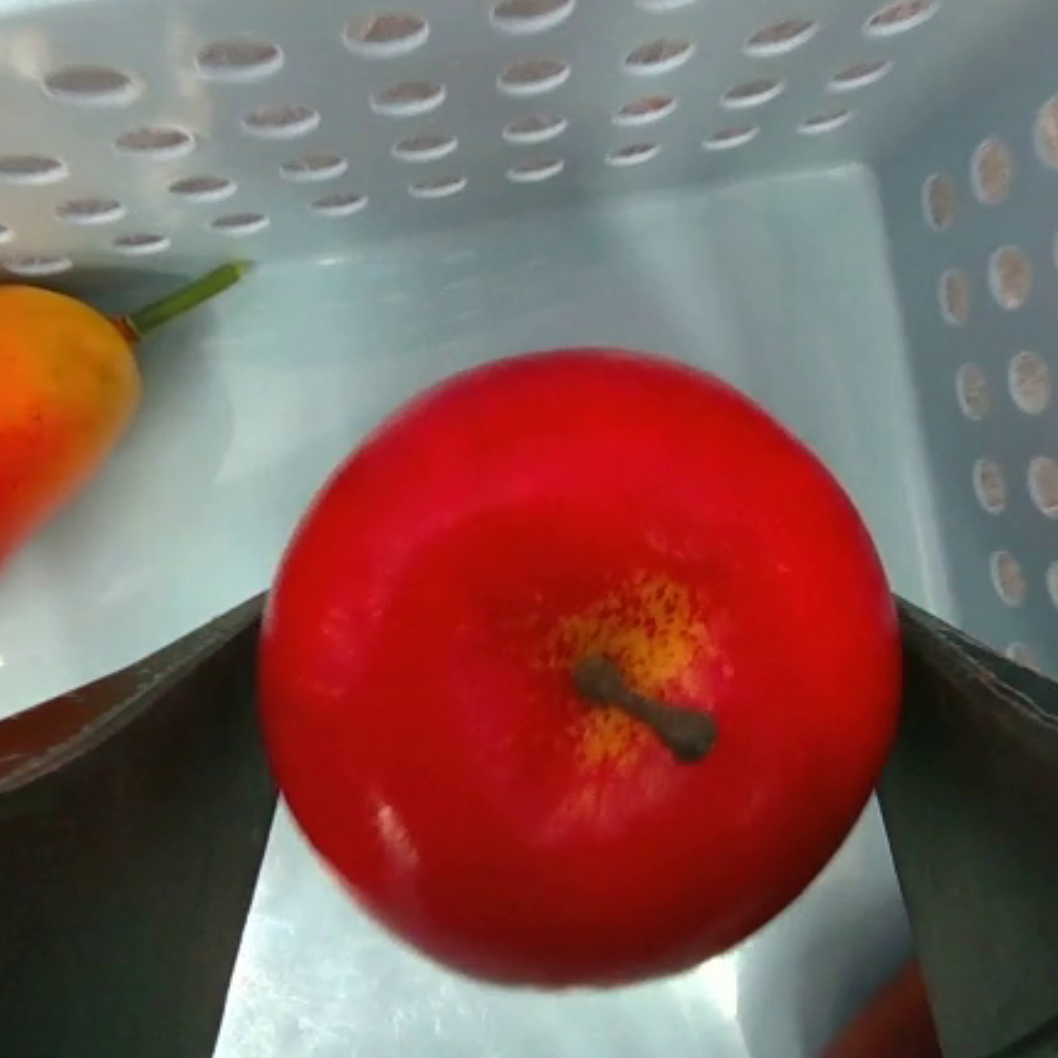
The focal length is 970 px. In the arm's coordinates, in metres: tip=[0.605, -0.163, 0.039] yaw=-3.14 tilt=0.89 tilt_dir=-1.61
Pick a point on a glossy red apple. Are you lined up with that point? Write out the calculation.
Glossy red apple: at (540, 537)
Where the gripper would land if lowered vertically: (573, 601)
Gap right in the picture ~ -0.006 m
Gap up in the picture ~ 0.013 m
Picture right, in the arm's axes = (cos(yaw), sin(yaw)) = (cos(-3.14), sin(-3.14)) = (-1.000, -0.002)
Picture up, in the arm's axes = (-sin(yaw), cos(yaw)) = (0.002, -1.000)
Move = gap right * picture right + gap up * picture up = -0.006 * (-1.000, -0.002) + 0.013 * (0.002, -1.000) = (0.006, -0.013) m
Target = tip + move = (0.605, -0.163) + (0.006, -0.013) = (0.611, -0.176) m
Length of the move = sqrt(0.006**2 + (-0.013)**2) = 0.014 m
Lined up (within 0.02 m)? 0.014 < 0.02, so yes
